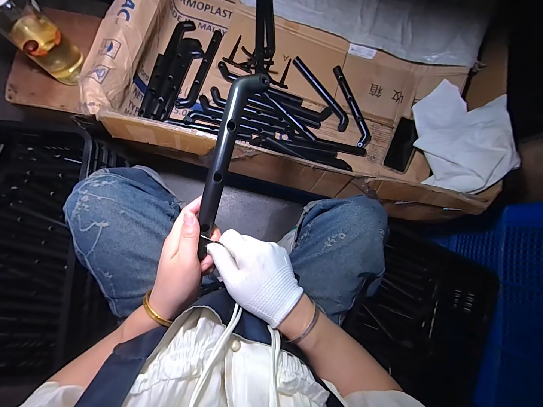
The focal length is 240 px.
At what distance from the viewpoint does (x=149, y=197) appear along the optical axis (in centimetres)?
45.5

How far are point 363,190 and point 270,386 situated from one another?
19.55 inches

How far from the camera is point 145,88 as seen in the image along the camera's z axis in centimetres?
61.4

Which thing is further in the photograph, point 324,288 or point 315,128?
point 315,128

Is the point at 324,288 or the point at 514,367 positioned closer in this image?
the point at 324,288

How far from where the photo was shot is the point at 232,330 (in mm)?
255

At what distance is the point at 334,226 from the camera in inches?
18.30

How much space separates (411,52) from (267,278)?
0.760 m

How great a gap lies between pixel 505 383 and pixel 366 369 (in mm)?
576

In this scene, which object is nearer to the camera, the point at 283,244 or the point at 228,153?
the point at 228,153

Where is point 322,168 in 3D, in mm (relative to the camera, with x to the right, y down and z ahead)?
(122, -82, 564)

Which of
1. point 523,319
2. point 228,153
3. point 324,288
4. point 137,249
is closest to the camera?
point 228,153

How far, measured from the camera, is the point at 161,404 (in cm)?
17.6

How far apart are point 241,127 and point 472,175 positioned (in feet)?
1.921

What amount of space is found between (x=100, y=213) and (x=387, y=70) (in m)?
0.811

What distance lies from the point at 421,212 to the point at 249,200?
21.29 inches

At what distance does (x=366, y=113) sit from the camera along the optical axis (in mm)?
701

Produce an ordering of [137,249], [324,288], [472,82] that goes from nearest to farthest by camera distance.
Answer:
[137,249]
[324,288]
[472,82]

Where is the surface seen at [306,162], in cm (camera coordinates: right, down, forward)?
(8.2, -9.5, 55.1)

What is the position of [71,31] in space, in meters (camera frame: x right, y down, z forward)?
(-0.528, -0.452, 0.628)

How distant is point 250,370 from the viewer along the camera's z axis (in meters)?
0.232

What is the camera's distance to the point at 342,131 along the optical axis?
0.701 m

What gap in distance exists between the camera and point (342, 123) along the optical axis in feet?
2.245
